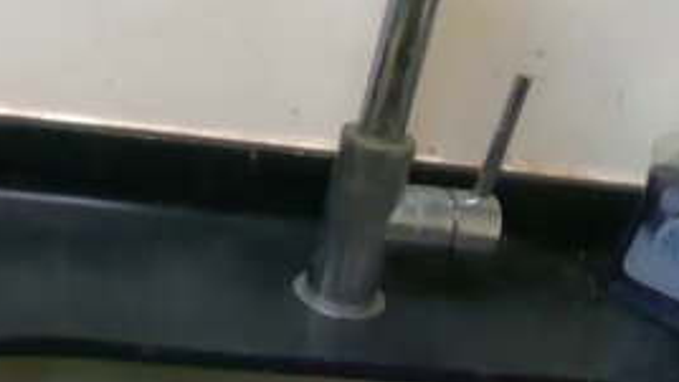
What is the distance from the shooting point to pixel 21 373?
0.35 metres

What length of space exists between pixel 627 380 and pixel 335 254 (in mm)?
153

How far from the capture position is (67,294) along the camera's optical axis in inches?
15.22

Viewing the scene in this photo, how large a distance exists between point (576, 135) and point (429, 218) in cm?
16.1

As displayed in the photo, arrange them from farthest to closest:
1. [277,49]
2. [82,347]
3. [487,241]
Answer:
[277,49] → [487,241] → [82,347]

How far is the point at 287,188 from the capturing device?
1.613ft

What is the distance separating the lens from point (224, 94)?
478 millimetres

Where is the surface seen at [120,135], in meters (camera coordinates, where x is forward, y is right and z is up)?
(0.461, -0.125, 0.032)

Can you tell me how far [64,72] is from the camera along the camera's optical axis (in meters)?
0.46

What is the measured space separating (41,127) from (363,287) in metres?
0.20

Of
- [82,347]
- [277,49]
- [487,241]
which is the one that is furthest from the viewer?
[277,49]

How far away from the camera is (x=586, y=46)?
0.51 meters

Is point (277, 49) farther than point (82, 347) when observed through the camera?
Yes

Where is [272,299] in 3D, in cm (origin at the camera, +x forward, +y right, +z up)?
(42.1, -3.5, -5.6)

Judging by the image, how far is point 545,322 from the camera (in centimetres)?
45.9

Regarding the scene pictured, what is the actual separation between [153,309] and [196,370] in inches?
1.56

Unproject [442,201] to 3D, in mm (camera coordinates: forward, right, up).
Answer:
(421, 48, -5)

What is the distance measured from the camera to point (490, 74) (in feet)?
1.66

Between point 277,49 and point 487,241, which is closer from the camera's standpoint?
point 487,241

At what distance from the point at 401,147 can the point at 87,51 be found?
0.614 ft

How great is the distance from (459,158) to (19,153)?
0.26m

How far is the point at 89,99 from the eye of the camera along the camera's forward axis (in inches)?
18.27
